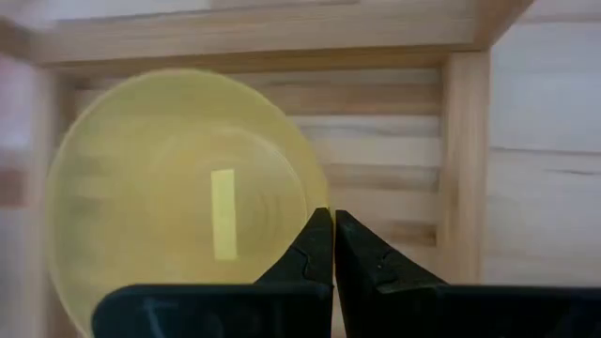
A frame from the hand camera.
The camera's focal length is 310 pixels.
Judging by depth only, is the spot at pixel x=73, y=115 nearer to the viewer than the spot at pixel x=516, y=235?
no
Judge whether the spot at pixel x=267, y=168 lies more than 30 centimetres away from the camera.
no
distance from camera to the spot at pixel x=505, y=38 in cm?
13.1
Please tell me the depth of the spot at pixel x=580, y=129 as seen from the camera. Answer in cm.
12.6
